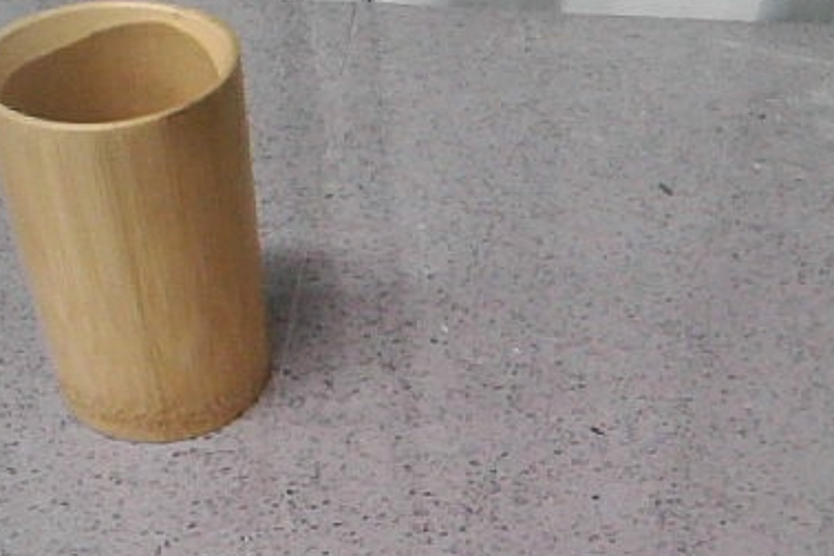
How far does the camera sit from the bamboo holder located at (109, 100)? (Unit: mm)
376
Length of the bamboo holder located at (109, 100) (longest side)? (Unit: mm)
147
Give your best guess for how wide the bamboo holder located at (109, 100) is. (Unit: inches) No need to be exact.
3
